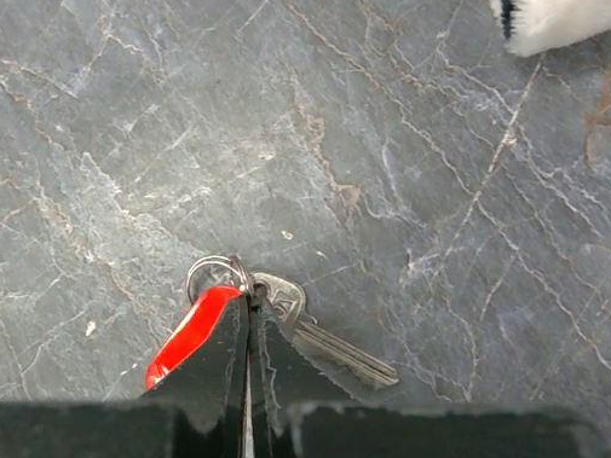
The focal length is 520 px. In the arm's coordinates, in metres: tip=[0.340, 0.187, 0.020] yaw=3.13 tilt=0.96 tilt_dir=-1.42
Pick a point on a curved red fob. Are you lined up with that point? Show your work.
Curved red fob: pixel (199, 323)
Spot straight below the gripper: (260, 305)
Error right in the image: about -0.016 m
Error up in the image: about -0.005 m
Image right, in the arm's axes = (cos(yaw), sin(yaw)) = (cos(3.13), sin(3.13)) = (-1.000, 0.012)
Image up, in the arm's axes = (-sin(yaw), cos(yaw)) = (-0.012, -1.000)
Move = error right * image right + error up * image up = -0.016 * (-1.000, 0.012) + (-0.005) * (-0.012, -1.000) = (0.016, 0.005) m
Goal = tip + move = (0.340, 0.187) + (0.016, 0.005) = (0.356, 0.192) m
Distance to move = sqrt(0.016^2 + 0.005^2) = 0.017 m
Lined up (within 0.02 m)? 0.017 < 0.02, so yes
